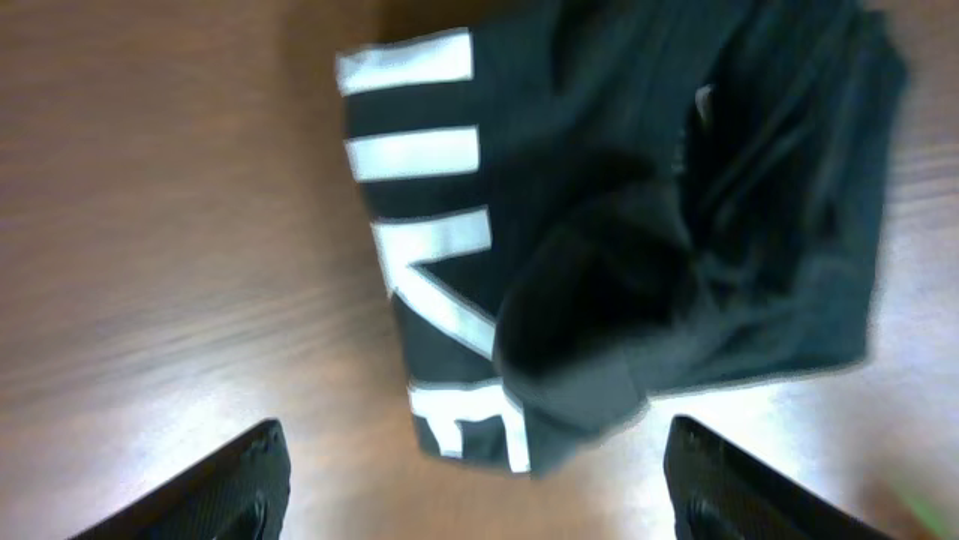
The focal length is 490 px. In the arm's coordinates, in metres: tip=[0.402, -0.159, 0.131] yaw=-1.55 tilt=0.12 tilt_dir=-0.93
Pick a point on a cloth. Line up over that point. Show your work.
Cloth: pixel (618, 152)
Going straight down, the gripper lands at: (454, 269)
Gap right in the image ≈ 0.062 m
Gap up in the image ≈ 0.041 m
Image right, in the arm's axes = (cos(yaw), sin(yaw)) = (cos(-1.55), sin(-1.55)) = (0.021, -1.000)
Image up, in the arm's axes = (-sin(yaw), cos(yaw)) = (1.000, 0.021)
Move = gap right * image right + gap up * image up = 0.062 * (0.021, -1.000) + 0.041 * (1.000, 0.021) = (0.042, -0.061) m
Target = tip + move = (0.402, -0.159) + (0.042, -0.061) = (0.444, -0.220) m
Length of the move = sqrt(0.042^2 + (-0.061)^2) = 0.074 m
Already lined up (within 0.02 m)? 0.074 >= 0.02, so no
